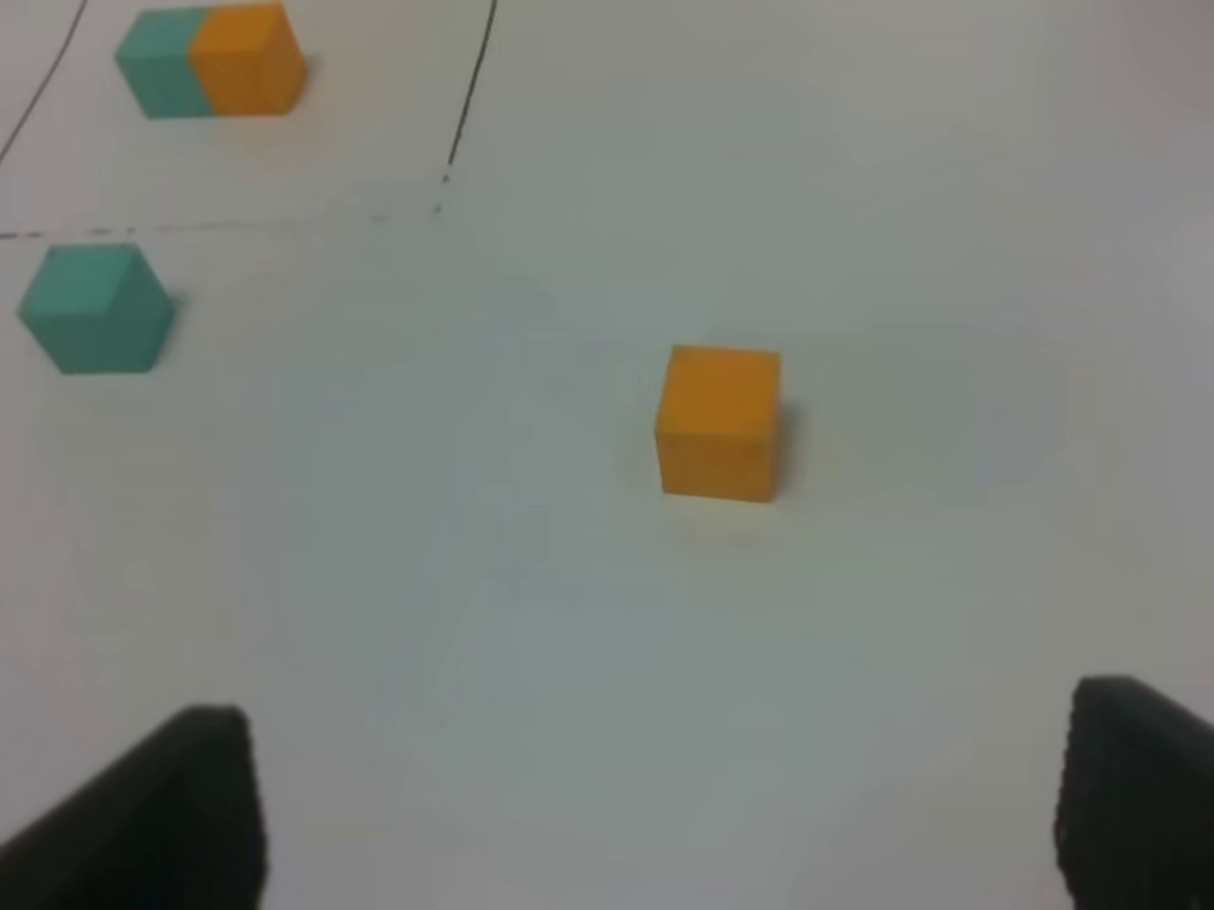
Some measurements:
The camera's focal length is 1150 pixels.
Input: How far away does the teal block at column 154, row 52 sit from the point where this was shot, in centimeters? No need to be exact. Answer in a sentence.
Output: The image puts the teal block at column 154, row 52 at a depth of 57 cm.
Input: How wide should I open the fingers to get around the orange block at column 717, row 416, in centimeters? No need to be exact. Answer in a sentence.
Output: Measured across, the orange block at column 717, row 416 comes to 4 cm.
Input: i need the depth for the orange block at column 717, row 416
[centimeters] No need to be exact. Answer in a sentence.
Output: The orange block at column 717, row 416 has a depth from the camera of 40 cm.
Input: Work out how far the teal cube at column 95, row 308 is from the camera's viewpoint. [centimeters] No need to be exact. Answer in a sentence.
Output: The distance from the camera to the teal cube at column 95, row 308 is 47 cm.
